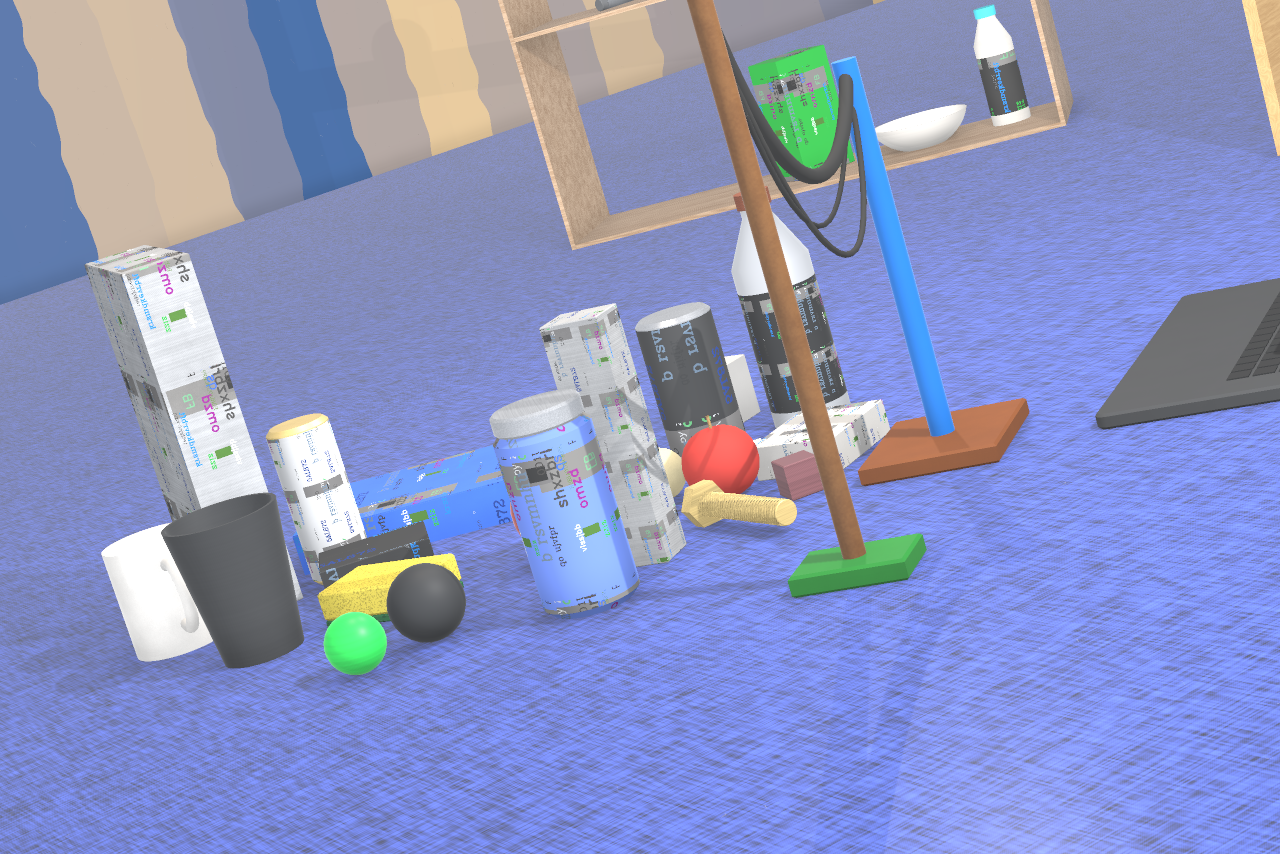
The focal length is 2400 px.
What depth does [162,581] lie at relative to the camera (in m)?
1.878

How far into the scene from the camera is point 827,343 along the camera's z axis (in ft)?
6.636

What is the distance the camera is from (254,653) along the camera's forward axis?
1.794m

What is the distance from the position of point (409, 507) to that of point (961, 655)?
729 mm

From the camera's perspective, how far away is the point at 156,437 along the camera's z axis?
2.013m

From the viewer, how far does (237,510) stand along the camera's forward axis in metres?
1.845

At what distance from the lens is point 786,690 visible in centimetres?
141.3

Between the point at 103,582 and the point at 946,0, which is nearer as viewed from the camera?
the point at 103,582

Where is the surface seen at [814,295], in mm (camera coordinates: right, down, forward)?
(146, -110, 2014)

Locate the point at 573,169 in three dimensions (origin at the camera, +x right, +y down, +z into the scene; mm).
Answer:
(-98, -379, 3534)

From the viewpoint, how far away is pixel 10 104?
16.916 feet

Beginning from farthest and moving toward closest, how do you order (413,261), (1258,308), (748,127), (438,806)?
1. (413,261)
2. (1258,308)
3. (748,127)
4. (438,806)

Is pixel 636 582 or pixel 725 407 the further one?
pixel 725 407

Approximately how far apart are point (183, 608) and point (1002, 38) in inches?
73.43

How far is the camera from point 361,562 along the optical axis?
1889 mm

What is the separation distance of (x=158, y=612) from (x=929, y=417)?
61.9 cm

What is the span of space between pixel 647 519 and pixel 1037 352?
471 mm

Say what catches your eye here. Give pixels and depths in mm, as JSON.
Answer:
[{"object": "cup", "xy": [239, 577], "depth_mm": 1775}, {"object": "jar", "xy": [564, 504], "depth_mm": 1651}]
